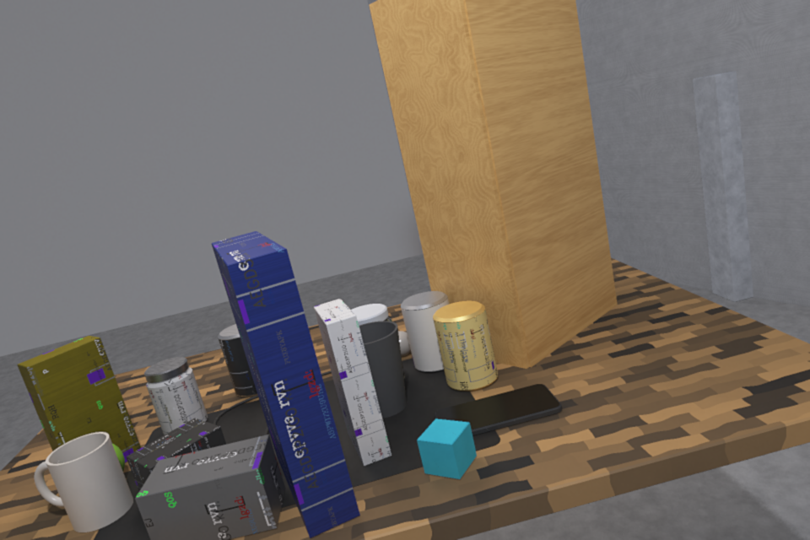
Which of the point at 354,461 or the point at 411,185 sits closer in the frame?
the point at 354,461

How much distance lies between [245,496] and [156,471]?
114mm

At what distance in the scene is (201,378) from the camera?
3.602 feet

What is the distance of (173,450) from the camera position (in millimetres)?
694

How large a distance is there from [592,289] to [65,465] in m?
0.77

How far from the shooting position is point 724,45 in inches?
103.22

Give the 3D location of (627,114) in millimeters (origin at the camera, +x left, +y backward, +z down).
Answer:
(-1220, -3201, -854)

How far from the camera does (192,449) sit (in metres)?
0.70

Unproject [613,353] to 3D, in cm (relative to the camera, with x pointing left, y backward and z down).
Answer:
(-29.6, -82.6, 11.9)

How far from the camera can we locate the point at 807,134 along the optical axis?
243.1 cm

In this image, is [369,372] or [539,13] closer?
[369,372]

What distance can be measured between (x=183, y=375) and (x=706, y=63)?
9.100 ft

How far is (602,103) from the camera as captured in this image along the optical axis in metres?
3.33

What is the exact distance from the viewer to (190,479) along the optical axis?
0.60 m

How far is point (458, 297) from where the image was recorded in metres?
0.90

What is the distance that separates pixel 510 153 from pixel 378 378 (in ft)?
1.15

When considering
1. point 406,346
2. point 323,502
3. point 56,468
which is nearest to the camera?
point 323,502
